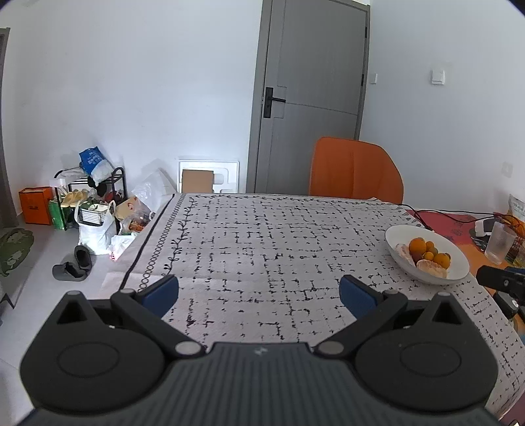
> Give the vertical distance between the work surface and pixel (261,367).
It's 18.6 cm up.
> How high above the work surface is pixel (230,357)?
Its height is 18.5 cm.
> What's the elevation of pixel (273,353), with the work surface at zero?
Its height is 18.5 cm.
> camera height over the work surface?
The camera is at 24.2 cm.
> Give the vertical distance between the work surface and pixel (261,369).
Its height is 18.6 cm.
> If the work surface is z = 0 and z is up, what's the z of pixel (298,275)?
It's 0.0 cm up.
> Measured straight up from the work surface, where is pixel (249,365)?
Its height is 18.6 cm.
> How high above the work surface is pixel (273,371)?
Its height is 18.7 cm.
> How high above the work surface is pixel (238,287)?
It's 0.0 cm up.
